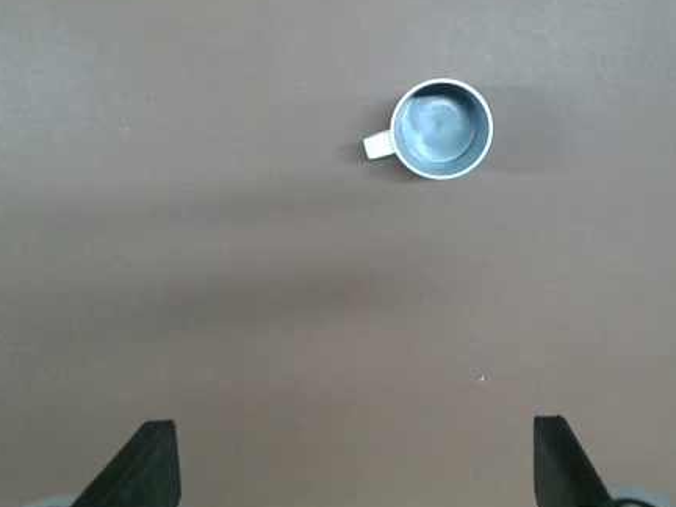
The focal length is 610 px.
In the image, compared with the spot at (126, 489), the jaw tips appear higher.
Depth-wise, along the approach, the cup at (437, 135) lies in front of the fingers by 0.434 m.
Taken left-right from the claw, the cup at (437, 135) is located 0.053 m right.
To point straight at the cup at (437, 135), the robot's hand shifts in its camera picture up.
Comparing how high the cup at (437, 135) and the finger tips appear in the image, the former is higher.
